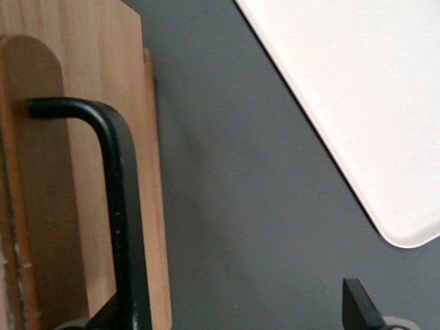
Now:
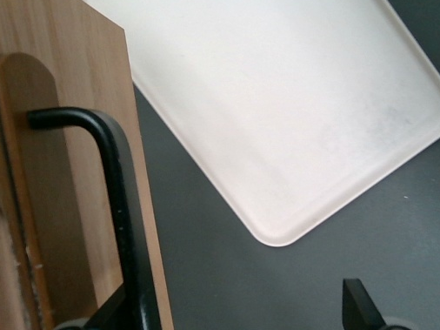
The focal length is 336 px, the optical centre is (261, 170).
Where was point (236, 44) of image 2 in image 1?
[388, 37]
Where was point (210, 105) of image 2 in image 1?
[353, 97]
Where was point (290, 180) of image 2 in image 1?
[425, 181]
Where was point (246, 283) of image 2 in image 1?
[363, 282]
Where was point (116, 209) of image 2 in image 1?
on the gripper
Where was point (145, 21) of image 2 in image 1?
[296, 4]
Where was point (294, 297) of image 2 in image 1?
[411, 301]
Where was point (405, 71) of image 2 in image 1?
out of view
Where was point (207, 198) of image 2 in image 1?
[335, 192]
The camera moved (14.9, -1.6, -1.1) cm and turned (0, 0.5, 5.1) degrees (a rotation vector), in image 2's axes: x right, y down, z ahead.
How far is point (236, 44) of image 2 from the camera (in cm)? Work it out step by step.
Match in image 1: (388, 37)
Lens distortion: small
Corrected for the turn = (388, 37) rotated by (0, -0.5, -5.1) degrees = (372, 27)
Disparity in x = 372 - 236 = 136 px
Pixels from centre = 372 - 261 = 111 px
Depth = (focal length * move right - pixels from centre * move ahead) / disparity = (336 * 14.9 - 111 * (-1.1)) / 136 = (5006.4 - (-122.1)) / 136 = 5128.5 / 136 = 37.7 cm
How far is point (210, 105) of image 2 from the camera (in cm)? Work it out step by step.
Match in image 1: (353, 97)
Lens distortion: small
Corrected for the turn = (353, 97) rotated by (0, -0.5, -5.1) degrees = (343, 89)
Disparity in x = 343 - 210 = 133 px
Pixels from centre = 343 - 261 = 82 px
Depth = (focal length * move right - pixels from centre * move ahead) / disparity = (336 * 14.9 - 82 * (-1.1)) / 133 = (5006.4 - (-90.2)) / 133 = 5096.6 / 133 = 38.3 cm
